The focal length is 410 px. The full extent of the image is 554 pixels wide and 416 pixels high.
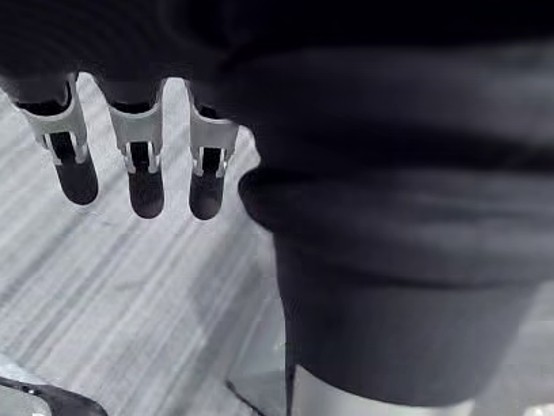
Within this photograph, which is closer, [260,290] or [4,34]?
[4,34]

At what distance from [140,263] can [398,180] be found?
61.9 cm

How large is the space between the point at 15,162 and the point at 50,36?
0.624 m

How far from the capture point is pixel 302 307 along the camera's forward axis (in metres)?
0.076

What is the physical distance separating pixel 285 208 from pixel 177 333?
0.599m

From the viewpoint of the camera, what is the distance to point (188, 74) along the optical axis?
0.233 feet

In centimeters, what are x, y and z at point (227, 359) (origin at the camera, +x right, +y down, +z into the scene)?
(-8.0, 24.7, 63.8)

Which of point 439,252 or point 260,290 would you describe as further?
point 260,290

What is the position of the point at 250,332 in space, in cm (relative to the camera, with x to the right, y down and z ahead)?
(-4.5, 21.2, 67.7)

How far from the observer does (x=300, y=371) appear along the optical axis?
0.284 feet

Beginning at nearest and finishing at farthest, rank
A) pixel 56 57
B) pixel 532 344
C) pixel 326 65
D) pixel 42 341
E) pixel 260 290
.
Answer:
1. pixel 326 65
2. pixel 56 57
3. pixel 532 344
4. pixel 42 341
5. pixel 260 290

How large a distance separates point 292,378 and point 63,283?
0.557 metres

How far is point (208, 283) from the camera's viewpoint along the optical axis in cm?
67.7

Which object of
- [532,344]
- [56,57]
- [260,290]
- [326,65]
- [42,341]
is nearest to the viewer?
[326,65]

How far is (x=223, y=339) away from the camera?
0.648 m

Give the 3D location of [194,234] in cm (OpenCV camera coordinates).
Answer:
(-14.4, 4.6, 70.3)

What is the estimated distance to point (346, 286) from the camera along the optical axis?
0.223 feet

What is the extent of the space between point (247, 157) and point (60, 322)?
0.481m

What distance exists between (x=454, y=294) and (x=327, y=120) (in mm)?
33

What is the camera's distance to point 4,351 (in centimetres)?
47.2

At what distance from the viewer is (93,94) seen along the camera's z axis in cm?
70.4

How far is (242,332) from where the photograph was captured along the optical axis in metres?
0.673

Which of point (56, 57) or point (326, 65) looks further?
point (56, 57)
